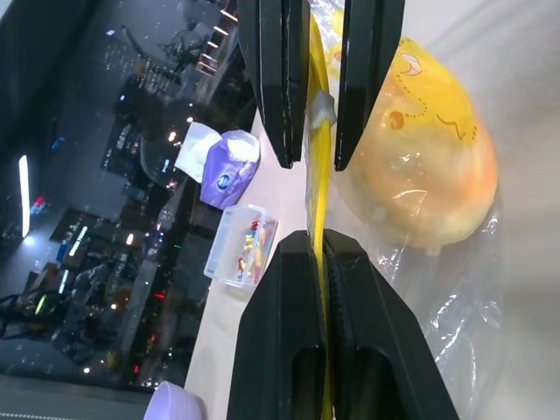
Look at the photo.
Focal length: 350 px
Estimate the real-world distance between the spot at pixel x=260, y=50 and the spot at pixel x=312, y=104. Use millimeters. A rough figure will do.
19 mm.

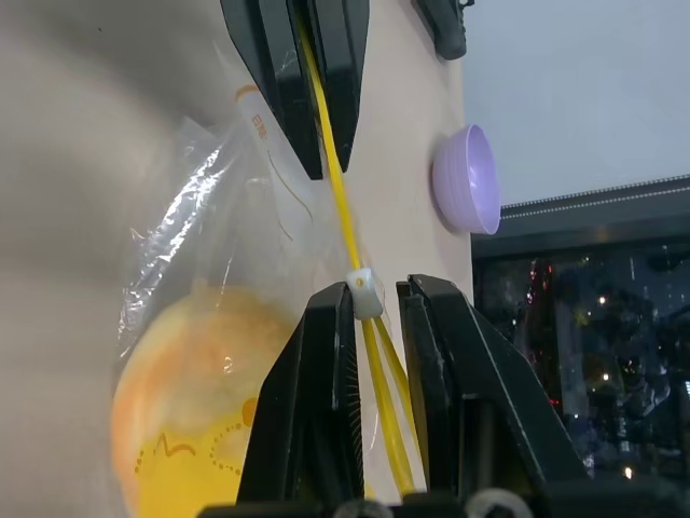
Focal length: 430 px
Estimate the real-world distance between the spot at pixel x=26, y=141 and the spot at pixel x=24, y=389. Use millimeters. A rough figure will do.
88 mm.

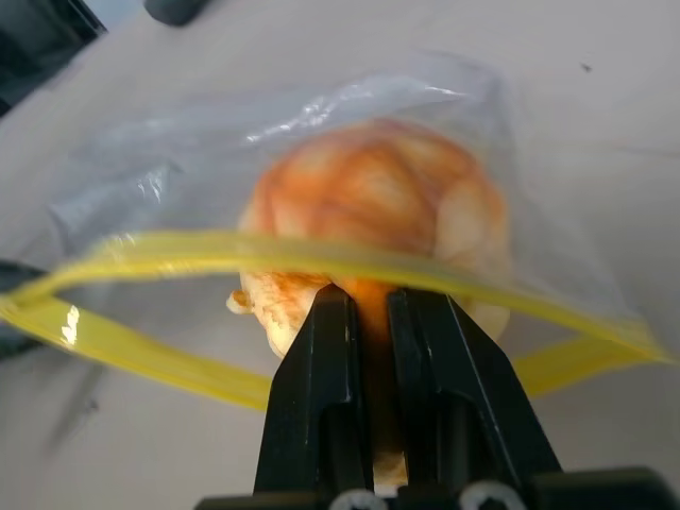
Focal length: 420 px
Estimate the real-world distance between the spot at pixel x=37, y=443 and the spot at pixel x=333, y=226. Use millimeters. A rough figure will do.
196 mm.

